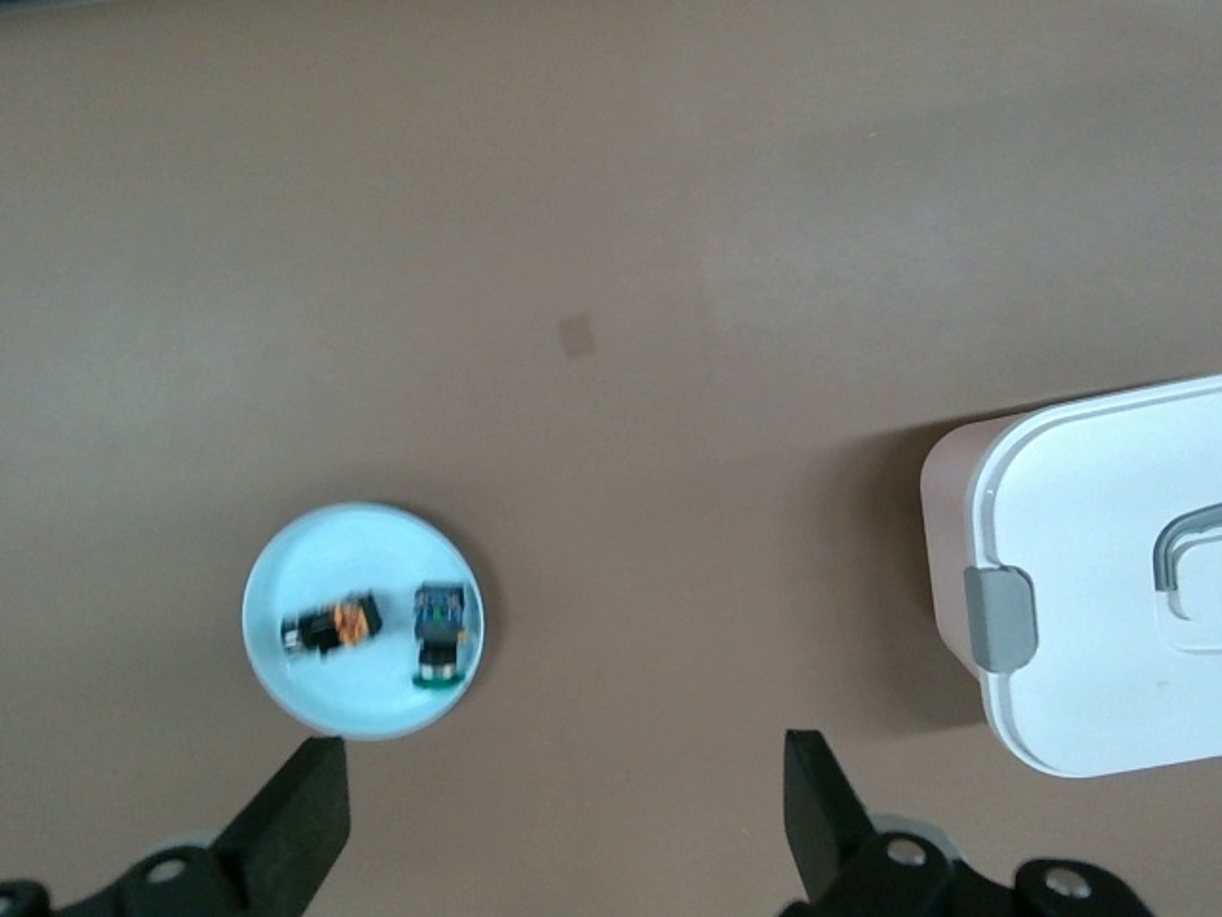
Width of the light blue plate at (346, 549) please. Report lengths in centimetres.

18.6 centimetres

